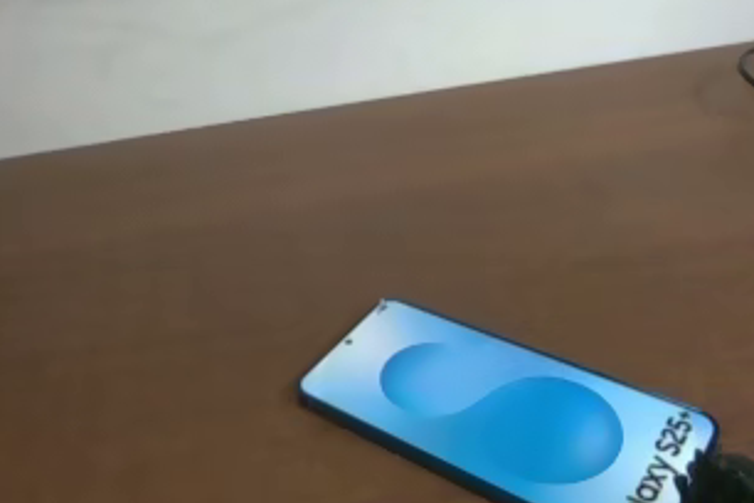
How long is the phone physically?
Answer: Somewhere around 15.5 centimeters.
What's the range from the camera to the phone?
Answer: Roughly 31.4 centimeters.
